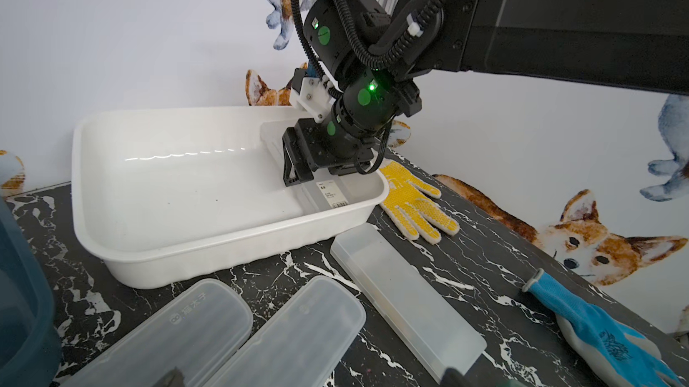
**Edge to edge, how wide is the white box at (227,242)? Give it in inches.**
13.4 inches

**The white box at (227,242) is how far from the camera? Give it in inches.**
10.3 inches

